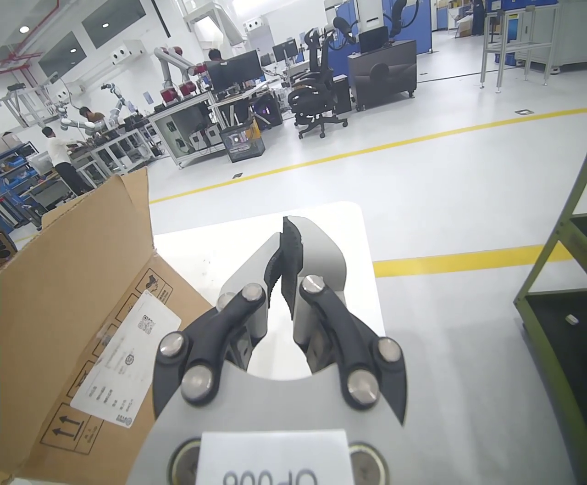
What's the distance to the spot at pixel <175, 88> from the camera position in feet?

11

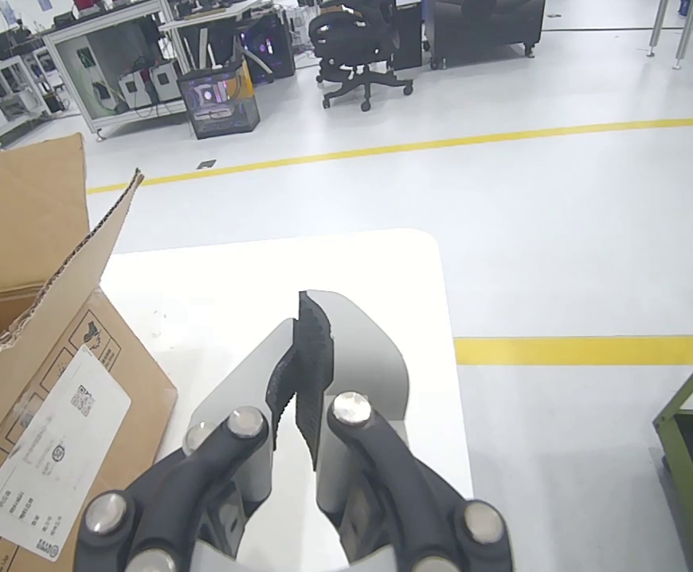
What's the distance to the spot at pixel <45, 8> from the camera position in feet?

13

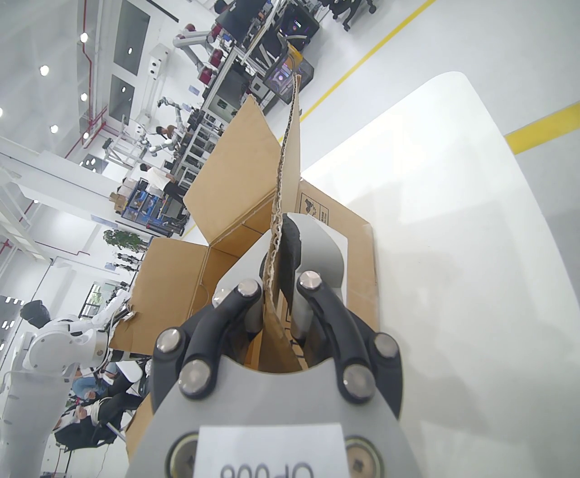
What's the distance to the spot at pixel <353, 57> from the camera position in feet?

6

